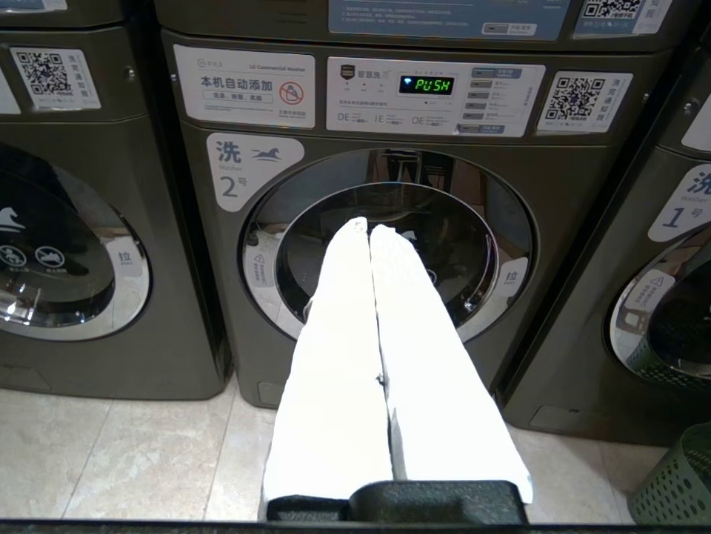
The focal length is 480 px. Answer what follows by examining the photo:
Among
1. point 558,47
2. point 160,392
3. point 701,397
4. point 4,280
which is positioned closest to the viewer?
point 558,47

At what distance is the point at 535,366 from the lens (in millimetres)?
1144

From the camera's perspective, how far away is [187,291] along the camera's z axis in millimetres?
1006

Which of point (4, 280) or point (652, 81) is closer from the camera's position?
point (652, 81)

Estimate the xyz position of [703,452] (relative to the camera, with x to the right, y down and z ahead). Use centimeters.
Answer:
(79.2, 42.3, 115.5)

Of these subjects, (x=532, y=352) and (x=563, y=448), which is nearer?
(x=532, y=352)

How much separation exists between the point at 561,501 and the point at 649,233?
734 millimetres

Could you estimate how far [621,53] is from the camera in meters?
0.63

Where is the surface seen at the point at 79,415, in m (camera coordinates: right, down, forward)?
(-0.746, 0.402, 1.266)

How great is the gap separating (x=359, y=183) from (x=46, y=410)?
1.11 m

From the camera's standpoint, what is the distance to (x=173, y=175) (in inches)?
32.36

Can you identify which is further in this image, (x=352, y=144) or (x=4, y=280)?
(x=4, y=280)

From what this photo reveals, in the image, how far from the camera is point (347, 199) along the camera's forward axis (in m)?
0.80

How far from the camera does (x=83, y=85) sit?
25.97 inches

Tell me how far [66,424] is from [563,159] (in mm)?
1324

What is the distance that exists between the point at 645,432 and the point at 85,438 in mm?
1429

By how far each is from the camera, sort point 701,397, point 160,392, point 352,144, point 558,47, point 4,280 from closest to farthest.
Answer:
point 558,47 < point 352,144 < point 4,280 < point 701,397 < point 160,392

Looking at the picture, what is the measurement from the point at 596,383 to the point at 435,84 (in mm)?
819

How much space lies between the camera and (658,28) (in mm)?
611

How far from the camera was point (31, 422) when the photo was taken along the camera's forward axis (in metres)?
1.24

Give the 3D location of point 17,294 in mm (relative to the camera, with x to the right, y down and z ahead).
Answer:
(-723, 58, 994)

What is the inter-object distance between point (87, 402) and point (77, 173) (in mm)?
802

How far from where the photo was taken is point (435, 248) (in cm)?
88.3
